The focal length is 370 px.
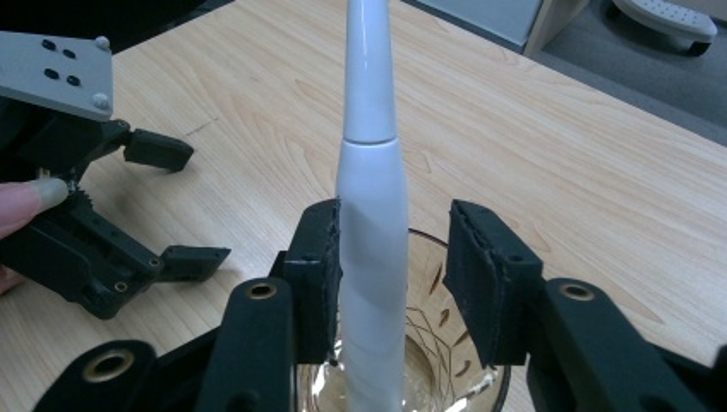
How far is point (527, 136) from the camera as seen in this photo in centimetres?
30.7

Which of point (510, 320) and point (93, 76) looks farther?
point (93, 76)

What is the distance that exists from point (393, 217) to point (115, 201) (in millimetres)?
253

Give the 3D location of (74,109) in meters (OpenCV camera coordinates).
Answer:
(-0.114, -0.038, 0.147)

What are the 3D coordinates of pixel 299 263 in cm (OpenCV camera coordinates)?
(-1.2, 1.1, 7.1)

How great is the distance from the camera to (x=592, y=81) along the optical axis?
1273mm

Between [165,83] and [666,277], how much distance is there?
0.420 m

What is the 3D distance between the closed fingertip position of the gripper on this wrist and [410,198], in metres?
0.160

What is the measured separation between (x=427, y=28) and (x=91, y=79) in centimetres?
32.8

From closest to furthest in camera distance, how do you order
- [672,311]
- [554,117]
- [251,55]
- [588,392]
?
[588,392] < [672,311] < [554,117] < [251,55]

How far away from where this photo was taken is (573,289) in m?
0.070

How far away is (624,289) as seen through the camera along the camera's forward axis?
0.765 feet

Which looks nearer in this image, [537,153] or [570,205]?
[570,205]

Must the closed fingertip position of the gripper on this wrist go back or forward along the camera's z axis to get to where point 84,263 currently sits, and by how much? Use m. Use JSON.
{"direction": "forward", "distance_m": 0.057}

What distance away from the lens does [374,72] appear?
80 mm

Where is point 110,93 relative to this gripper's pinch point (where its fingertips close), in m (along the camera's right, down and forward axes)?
(-0.119, -0.055, 0.049)

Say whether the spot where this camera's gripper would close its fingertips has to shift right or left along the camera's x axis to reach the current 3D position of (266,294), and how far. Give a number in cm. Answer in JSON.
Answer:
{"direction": "left", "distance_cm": 2.6}

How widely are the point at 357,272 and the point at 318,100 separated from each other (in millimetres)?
258

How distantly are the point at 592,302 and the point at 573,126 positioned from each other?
0.977 feet

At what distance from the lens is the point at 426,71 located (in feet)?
1.160

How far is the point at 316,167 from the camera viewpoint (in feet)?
0.939

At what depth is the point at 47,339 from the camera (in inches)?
8.24

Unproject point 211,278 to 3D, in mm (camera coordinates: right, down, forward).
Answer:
(-95, 46, 234)

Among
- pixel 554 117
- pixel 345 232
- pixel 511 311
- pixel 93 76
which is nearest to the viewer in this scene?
pixel 511 311

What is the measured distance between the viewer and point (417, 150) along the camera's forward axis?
29.7 cm

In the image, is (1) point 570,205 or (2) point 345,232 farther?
(1) point 570,205
